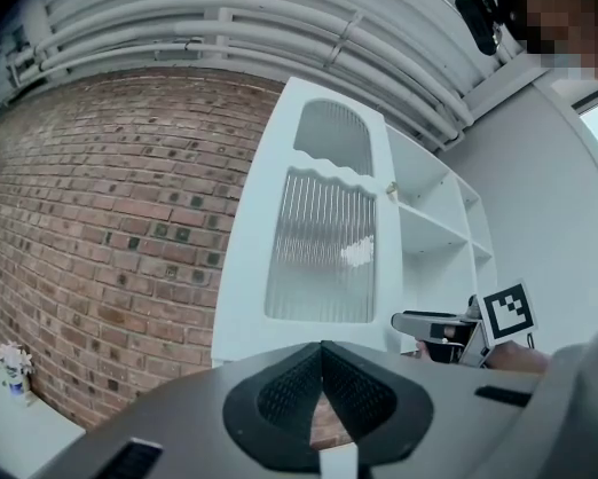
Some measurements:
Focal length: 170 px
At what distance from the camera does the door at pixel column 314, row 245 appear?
270 millimeters.
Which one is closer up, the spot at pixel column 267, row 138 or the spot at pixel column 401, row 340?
The spot at pixel column 401, row 340.
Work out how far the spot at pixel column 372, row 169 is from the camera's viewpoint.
346 millimeters.
